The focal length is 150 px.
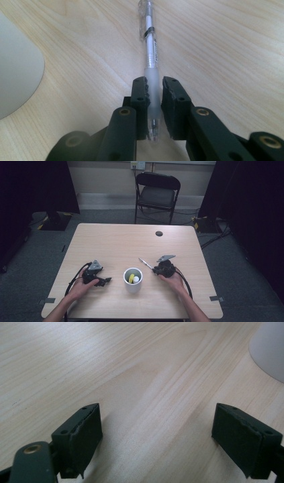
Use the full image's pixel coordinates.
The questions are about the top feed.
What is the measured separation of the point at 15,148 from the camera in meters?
0.10

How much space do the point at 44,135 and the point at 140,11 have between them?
0.466ft

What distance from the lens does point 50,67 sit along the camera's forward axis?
0.13 m

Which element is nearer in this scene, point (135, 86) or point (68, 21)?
point (135, 86)

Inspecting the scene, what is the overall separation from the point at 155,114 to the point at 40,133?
0.283 feet

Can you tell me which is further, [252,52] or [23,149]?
[252,52]

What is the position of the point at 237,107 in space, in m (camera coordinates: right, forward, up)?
(0.072, 0.109, -0.020)

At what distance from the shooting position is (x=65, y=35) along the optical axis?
0.15 meters

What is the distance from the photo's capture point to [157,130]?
0.285 ft

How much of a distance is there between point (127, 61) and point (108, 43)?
0.094 feet

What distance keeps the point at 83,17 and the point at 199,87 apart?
138 millimetres

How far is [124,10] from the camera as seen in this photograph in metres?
0.16

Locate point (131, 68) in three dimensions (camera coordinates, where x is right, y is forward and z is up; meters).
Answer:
(-0.009, 0.126, 0.010)

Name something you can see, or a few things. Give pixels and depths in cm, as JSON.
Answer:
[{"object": "pen", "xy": [150, 50], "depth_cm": 12.4}]

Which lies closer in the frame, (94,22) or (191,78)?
(191,78)

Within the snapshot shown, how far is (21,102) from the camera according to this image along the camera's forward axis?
113 mm

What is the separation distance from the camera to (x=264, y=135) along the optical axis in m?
0.06

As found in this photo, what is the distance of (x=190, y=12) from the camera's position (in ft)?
0.50
